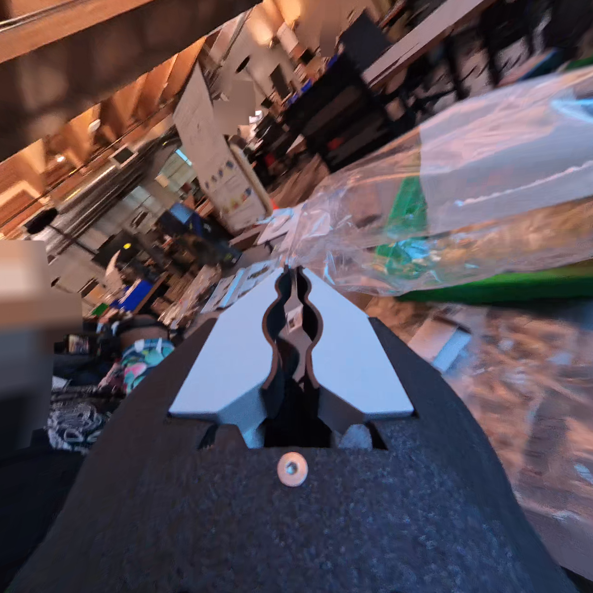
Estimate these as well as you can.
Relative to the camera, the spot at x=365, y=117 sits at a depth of 133 centimeters.
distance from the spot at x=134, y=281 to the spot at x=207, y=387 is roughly 281 centimeters
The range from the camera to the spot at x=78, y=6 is 292 centimeters.
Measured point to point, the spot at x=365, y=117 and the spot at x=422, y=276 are 155 centimeters apart.
